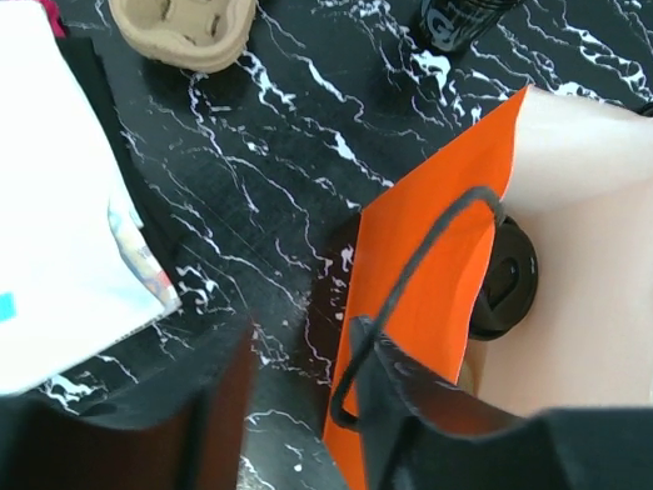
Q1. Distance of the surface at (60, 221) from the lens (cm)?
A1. 37.0 centimetres, roughly.

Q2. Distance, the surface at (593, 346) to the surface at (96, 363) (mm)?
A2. Estimated: 372 millimetres.

